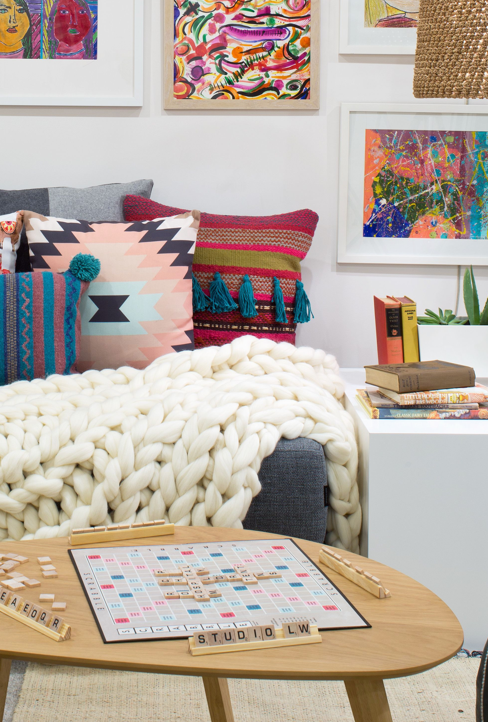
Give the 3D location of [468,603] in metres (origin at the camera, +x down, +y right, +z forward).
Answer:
(0.48, 0.44, 1.99)

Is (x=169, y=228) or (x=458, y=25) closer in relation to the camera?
(x=458, y=25)

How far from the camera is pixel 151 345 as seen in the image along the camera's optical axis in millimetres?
2317

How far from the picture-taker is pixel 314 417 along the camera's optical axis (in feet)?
6.52

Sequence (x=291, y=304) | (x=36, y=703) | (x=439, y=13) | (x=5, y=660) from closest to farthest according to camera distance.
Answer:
(x=5, y=660) < (x=36, y=703) < (x=439, y=13) < (x=291, y=304)

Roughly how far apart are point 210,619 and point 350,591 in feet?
0.71

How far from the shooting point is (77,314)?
7.21ft

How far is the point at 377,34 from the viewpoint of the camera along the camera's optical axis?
272cm

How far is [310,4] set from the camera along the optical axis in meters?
2.69

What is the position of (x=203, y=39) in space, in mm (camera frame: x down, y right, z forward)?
(-891, -112, 2676)

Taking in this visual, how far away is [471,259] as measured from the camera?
2.80 m

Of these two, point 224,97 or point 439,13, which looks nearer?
point 439,13

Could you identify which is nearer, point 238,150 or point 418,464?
point 418,464

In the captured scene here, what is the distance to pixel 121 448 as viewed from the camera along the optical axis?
1829 millimetres

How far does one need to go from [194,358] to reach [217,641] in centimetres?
106

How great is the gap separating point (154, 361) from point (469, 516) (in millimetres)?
741

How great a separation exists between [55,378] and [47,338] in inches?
4.5

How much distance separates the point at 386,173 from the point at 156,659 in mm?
1967

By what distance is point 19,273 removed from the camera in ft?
7.76

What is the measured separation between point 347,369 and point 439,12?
102cm

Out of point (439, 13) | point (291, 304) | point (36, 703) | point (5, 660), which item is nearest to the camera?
point (5, 660)

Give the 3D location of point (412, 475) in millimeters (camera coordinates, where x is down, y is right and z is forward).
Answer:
(225, 330, 1965)

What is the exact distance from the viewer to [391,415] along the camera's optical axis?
6.77ft
